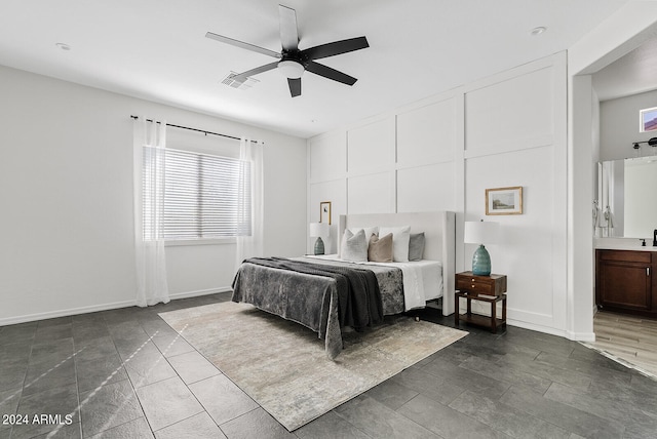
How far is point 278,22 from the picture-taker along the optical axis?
288cm

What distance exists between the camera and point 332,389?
7.36ft

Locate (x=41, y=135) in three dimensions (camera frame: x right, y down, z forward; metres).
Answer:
(-3.62, -1.05, 3.93)

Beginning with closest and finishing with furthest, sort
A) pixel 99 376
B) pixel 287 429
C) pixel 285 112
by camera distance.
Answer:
pixel 287 429, pixel 99 376, pixel 285 112

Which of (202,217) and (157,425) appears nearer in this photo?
(157,425)

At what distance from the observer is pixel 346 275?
122 inches

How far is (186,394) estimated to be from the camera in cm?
218

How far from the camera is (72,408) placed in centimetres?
201

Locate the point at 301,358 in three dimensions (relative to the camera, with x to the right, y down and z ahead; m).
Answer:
(-0.24, 1.23, 2.76)

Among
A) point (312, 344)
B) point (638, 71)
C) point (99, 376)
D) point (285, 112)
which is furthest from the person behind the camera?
point (285, 112)

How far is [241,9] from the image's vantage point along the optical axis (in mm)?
2709

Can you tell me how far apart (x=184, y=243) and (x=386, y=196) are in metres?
3.42

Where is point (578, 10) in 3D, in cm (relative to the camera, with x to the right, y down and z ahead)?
(217, -182, 271)

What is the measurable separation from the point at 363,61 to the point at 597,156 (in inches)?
146

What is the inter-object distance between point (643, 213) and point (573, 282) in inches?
79.8

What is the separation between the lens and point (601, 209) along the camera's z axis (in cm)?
439

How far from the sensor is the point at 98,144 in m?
4.34

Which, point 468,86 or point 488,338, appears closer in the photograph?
point 488,338

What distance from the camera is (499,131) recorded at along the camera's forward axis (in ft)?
12.6

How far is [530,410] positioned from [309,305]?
189 cm

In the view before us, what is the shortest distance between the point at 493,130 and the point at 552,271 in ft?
5.87

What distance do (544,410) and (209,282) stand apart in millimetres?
4833

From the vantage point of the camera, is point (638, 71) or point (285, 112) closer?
point (638, 71)
